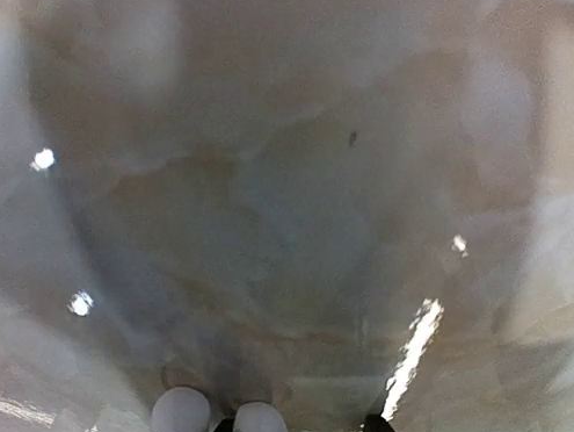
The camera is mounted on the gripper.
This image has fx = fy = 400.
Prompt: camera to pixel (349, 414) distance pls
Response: It's about 8.4 centimeters away.

